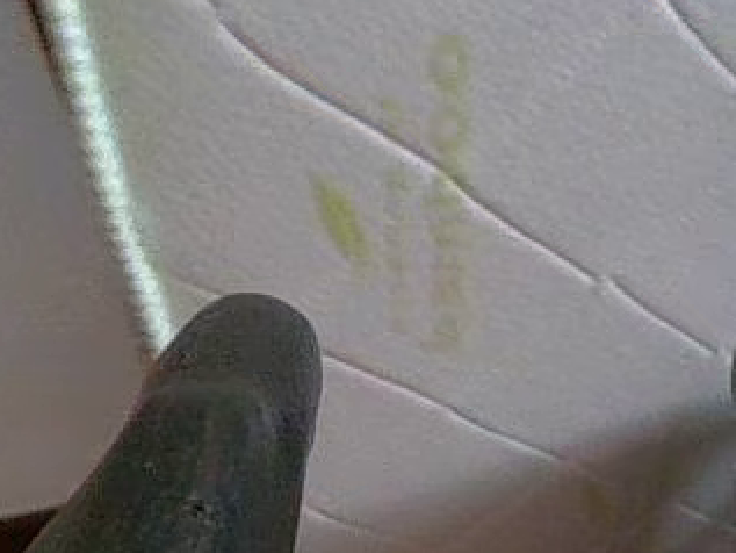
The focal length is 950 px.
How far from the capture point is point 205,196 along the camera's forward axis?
35.1 cm

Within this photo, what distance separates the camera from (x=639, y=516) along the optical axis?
598mm

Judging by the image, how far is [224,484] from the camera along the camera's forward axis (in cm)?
7.0

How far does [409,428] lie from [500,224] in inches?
5.50

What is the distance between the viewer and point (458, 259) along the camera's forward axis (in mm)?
395

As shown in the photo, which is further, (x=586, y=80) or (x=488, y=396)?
(x=488, y=396)

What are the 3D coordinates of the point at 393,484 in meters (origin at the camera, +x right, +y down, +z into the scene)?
(0.014, 0.114, 0.514)

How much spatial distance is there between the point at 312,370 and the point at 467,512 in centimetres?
47.1

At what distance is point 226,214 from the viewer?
0.359 metres

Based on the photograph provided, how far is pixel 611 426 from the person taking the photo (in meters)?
0.509

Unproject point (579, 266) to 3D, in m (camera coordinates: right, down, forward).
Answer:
(0.093, -0.005, 0.410)

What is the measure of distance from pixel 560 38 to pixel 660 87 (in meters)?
0.050

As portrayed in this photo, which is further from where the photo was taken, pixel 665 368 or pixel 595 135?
pixel 665 368

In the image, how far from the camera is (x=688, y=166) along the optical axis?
378 millimetres

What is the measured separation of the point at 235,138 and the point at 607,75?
0.443 feet

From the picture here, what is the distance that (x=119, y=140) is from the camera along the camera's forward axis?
328mm

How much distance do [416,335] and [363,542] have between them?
0.185 metres

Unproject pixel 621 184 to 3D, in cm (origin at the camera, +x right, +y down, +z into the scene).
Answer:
(10.4, -3.8, 37.9)

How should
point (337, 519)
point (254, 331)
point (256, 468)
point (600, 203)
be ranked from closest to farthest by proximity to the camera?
point (256, 468) < point (254, 331) < point (600, 203) < point (337, 519)

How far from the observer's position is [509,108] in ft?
1.120

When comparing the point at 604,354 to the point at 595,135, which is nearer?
the point at 595,135

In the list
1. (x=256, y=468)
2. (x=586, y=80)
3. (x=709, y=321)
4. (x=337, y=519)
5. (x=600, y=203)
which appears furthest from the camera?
(x=337, y=519)

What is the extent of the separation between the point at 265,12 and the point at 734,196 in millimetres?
218
